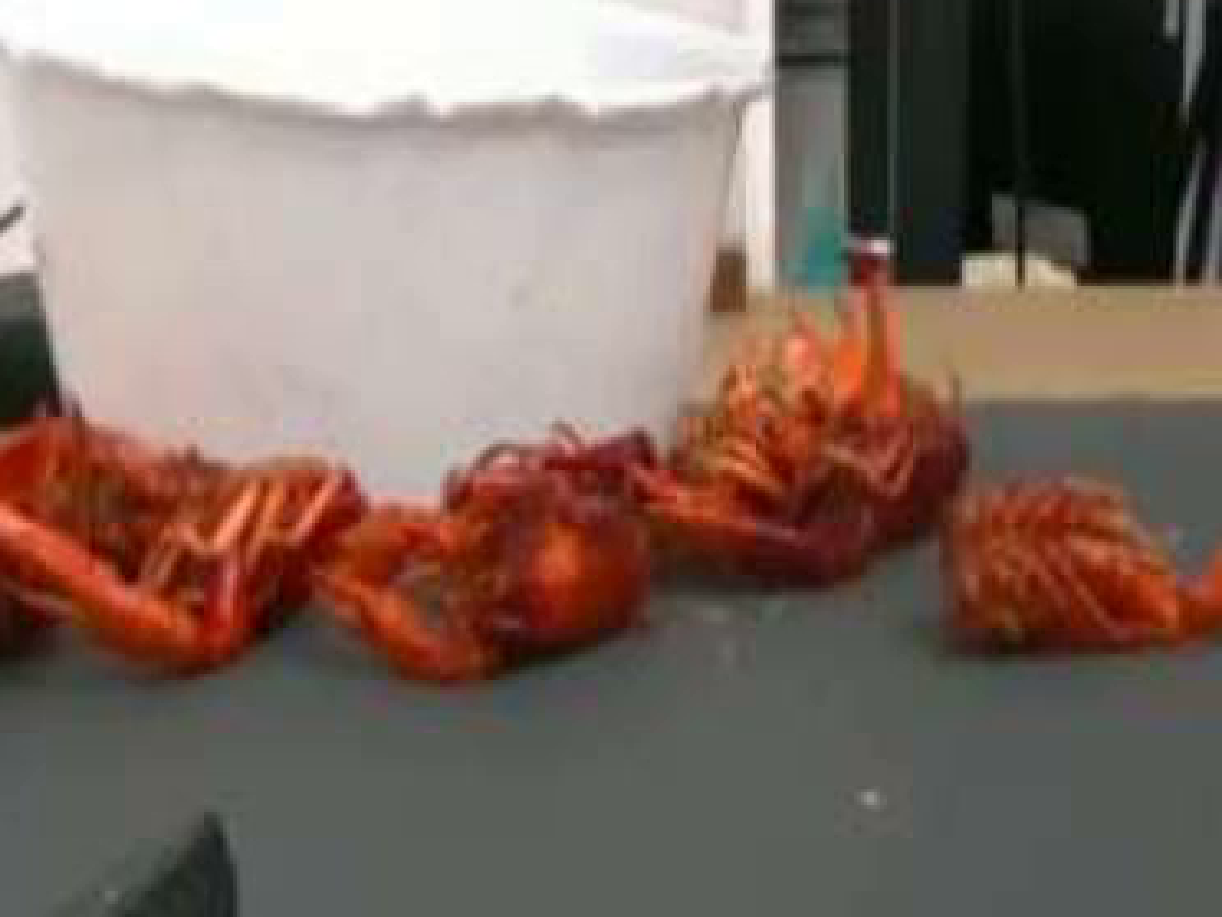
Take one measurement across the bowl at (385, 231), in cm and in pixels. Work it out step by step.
Physical size ≈ 17.8 cm
Opposite edges: (23, 177), (708, 279)
Size in pixels = √((708 - 23)² + (279 - 177)²) = 693 px
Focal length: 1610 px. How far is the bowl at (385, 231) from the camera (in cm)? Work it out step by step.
Distance = focal length × physical size / size in pixels = 1610 × 17.8 / 693 = 41.4 cm
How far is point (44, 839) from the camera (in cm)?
28.2
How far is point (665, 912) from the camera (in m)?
0.26
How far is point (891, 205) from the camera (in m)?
0.90
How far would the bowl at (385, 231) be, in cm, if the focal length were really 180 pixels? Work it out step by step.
Distance = focal length × physical size / size in pixels = 180 × 17.8 / 693 = 4.6 cm
